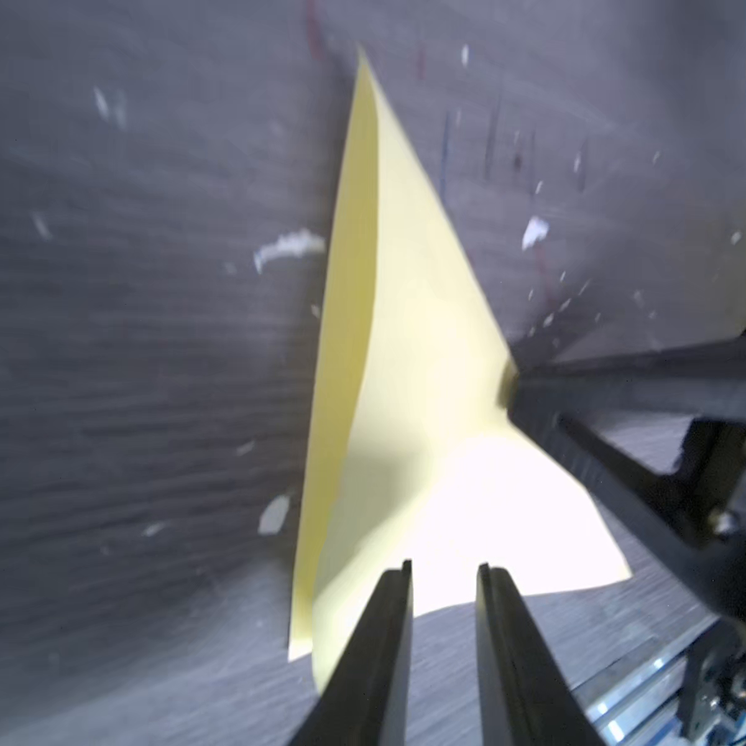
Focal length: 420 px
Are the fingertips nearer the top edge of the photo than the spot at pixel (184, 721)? Yes
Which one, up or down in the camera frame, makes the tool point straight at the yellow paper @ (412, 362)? Up
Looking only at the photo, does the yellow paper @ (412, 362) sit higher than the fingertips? Yes
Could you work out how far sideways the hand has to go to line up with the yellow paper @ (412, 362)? Left: 6 mm
